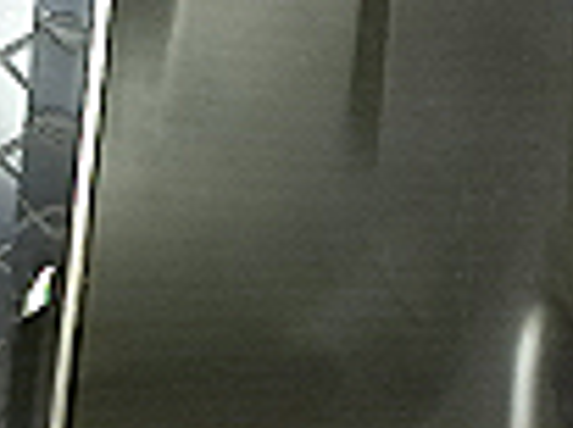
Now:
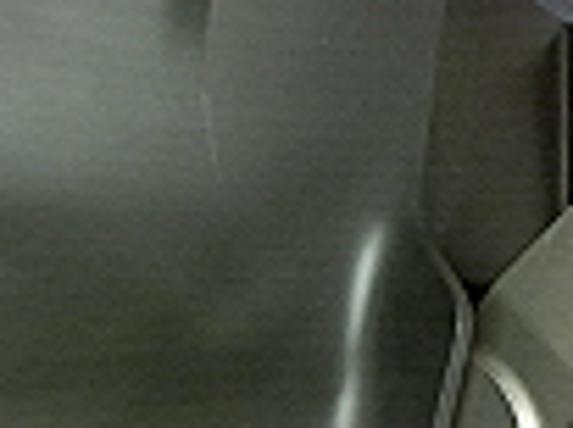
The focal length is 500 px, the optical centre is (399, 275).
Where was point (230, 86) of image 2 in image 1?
[400, 197]
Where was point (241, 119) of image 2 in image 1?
[411, 226]
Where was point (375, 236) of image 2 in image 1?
[531, 320]
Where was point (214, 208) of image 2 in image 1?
[393, 315]
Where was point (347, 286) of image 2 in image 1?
[508, 370]
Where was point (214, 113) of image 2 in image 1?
[388, 226]
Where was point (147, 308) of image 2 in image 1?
[345, 419]
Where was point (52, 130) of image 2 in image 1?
[265, 268]
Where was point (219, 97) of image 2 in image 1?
[392, 209]
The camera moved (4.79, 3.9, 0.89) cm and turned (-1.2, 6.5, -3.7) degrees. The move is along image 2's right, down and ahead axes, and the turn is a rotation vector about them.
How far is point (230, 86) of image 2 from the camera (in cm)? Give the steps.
Match in image 1: (400, 197)
Lens distortion: small
Corrected for the turn = (400, 197) rotated by (1.2, -6.5, 3.7) degrees = (348, 184)
Disparity in x = 348 - 230 = 118 px
Pixels from centre = 348 - 399 = -51 px
Depth = (focal length · move right - pixels from centre · move ahead) / disparity = (500 · 4.79 - (-51) · 0.89) / 118 = (2395 - (-45.39)) / 118 = 2440.39 / 118 = 20.7 cm
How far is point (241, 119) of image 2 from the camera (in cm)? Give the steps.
Match in image 1: (411, 226)
Lens distortion: small
Corrected for the turn = (411, 226) rotated by (1.2, -6.5, 3.7) degrees = (358, 214)
Disparity in x = 358 - 241 = 117 px
Pixels from centre = 358 - 399 = -41 px
Depth = (focal length · move right - pixels from centre · move ahead) / disparity = (500 · 4.79 - (-41) · 0.89) / 117 = (2395 - (-36.49)) / 117 = 2431.49 / 117 = 20.8 cm
